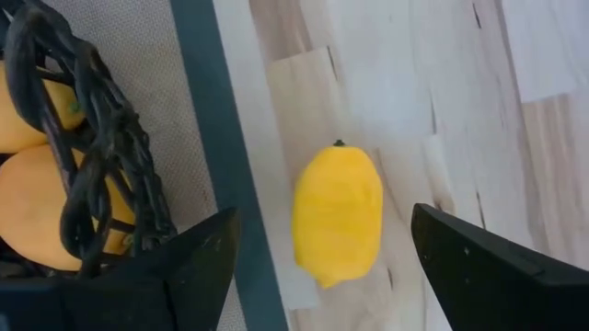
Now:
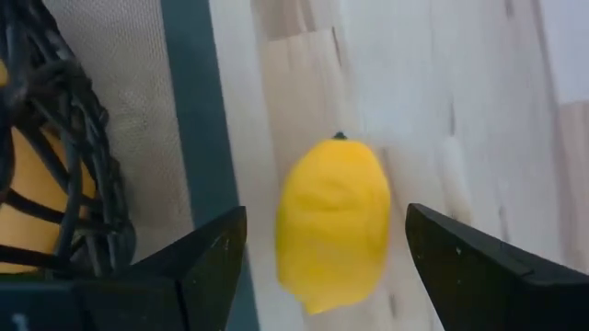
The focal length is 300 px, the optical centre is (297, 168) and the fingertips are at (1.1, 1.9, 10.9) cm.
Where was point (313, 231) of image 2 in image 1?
[322, 224]
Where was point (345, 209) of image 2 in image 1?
[348, 205]
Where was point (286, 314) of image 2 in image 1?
[303, 288]
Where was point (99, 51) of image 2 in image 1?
[128, 74]
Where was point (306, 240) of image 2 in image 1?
[317, 231]
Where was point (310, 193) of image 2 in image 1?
[318, 193]
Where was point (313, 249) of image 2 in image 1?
[323, 238]
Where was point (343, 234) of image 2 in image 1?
[346, 225]
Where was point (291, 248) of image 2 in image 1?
[304, 238]
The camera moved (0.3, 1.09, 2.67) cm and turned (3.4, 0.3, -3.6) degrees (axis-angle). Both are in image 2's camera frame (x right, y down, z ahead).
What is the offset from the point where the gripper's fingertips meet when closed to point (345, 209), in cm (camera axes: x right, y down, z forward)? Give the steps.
Same point in image 1: (348, 205)
Lens distortion: small
With the camera's turn undone = (348, 205) rotated by (-3.4, -0.3, 3.6) degrees = (344, 226)
Parallax in y = 226 - 209 = 17 px
Pixels from centre = 226 - 168 = 58 px
Depth = (focal length × move down - pixels from centre × move ahead) / parallax = (300 × 1.09 - 58 × 2.67) / 17 = (327 - 154.86) / 17 = 172.14 / 17 = 10.1 cm
Right of the camera = (x - centre x) × depth / focal length = (345 - 297) × 10.1 / 300 = 1.6 cm
Down from the camera = (y - centre y) × depth / focal length = (209 - 168) × 10.1 / 300 = 1.4 cm
Offset = (right, down, depth) - fingertips = (1.6, 1.4, 10.1) - (1.1, 1.9, 10.9) = (0.5, -0.5, -0.8) cm
Would the fingertips close on that exact spot? yes
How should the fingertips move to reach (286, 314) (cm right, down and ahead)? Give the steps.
Same point in image 1: (303, 288)
Lens distortion: small
With the camera's turn undone = (303, 288) rotated by (-3.4, -0.3, 3.6) degrees = (293, 309)
Parallax in x = 293 - 286 = 7 px, too small to triangulate
Estimated depth ≈ 15.0 cm
Right of the camera = (x - centre x) × depth / focal length = (286 - 297) × 15.0 / 300 = -0.6 cm
Down from the camera = (y - centre y) × depth / focal length = (314 - 168) × 15.0 / 300 = 7.3 cm
Offset = (right, down, depth) - fingertips = (-0.6, 7.3, 15.0) - (1.1, 1.9, 10.9) = (-1.7, 5.4, 4.1) cm
Would the fingertips close on that exact spot? no
